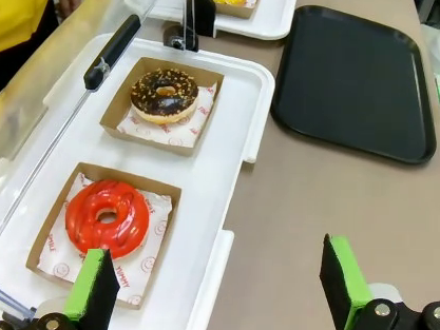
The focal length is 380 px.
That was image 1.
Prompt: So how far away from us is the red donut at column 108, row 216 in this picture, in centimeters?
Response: 40.4 cm.

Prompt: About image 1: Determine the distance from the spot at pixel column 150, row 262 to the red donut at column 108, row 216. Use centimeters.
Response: 6.8 cm.

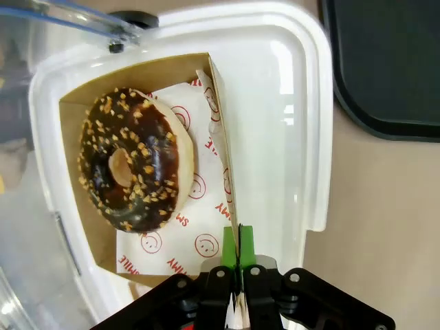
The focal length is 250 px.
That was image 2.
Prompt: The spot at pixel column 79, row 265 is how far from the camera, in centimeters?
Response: 28.7 cm.

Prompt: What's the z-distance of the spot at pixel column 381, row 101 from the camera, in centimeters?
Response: 17.5 cm.

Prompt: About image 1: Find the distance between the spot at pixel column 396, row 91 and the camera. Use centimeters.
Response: 60.1 cm.

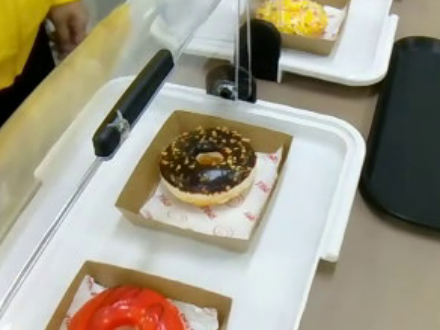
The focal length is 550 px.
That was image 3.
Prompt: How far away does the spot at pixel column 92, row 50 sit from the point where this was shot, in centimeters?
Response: 41.6 cm.

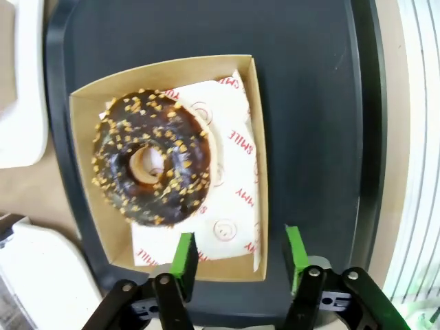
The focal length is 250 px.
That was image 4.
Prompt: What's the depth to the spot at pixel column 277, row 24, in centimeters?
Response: 14.5 cm.

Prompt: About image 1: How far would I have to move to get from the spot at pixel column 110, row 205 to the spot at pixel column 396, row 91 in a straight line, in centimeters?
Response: 49.5 cm.

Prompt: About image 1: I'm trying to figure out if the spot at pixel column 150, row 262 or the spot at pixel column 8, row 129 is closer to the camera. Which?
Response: The spot at pixel column 8, row 129.

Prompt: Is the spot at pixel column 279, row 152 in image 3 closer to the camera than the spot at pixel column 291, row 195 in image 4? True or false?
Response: False.

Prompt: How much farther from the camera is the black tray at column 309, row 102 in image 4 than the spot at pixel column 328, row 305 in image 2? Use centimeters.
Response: 8.0 cm.

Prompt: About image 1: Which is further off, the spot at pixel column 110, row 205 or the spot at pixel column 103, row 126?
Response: The spot at pixel column 103, row 126.

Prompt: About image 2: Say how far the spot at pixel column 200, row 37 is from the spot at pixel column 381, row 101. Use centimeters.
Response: 16.0 cm.

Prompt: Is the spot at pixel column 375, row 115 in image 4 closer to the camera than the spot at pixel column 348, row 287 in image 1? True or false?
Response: False.

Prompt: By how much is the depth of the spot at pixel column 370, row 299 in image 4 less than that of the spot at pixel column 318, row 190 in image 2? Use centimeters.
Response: 11.2 cm.

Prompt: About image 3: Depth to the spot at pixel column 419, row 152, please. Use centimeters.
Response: 57.4 cm.

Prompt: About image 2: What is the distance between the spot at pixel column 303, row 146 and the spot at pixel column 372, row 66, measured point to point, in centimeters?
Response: 9.4 cm.

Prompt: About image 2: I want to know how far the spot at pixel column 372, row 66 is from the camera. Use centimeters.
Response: 16.8 cm.

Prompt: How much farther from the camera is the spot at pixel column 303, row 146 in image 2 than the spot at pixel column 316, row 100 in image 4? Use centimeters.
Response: 3.7 cm.

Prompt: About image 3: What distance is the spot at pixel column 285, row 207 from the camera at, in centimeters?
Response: 51.9 cm.

